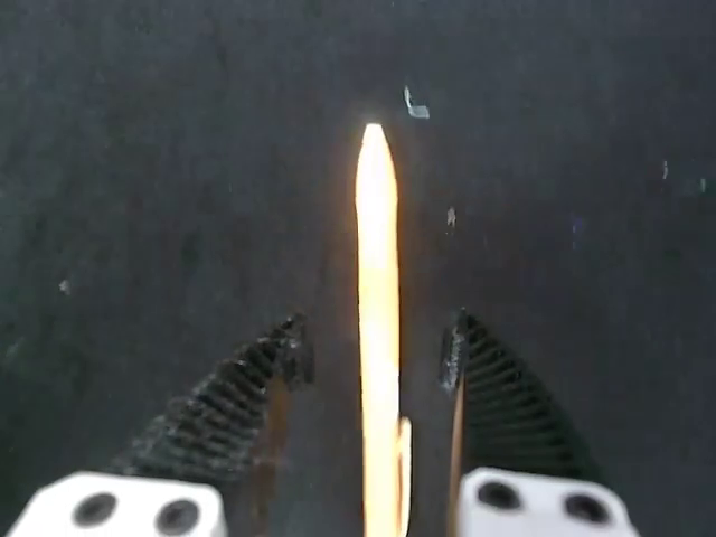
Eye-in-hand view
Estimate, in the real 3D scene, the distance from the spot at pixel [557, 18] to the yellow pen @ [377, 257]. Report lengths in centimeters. About 7.6 centimeters apart.
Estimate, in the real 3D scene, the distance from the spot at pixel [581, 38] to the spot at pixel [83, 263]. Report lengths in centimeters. About 14.7 centimeters apart.
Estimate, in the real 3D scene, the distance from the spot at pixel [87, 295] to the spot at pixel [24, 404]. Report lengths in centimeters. About 4.2 centimeters apart.
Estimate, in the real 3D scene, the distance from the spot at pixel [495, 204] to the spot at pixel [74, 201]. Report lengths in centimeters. About 11.5 centimeters apart.
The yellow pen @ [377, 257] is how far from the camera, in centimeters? Its depth is about 14.1 centimeters.
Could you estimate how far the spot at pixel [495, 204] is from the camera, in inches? It's 5.5 inches away.
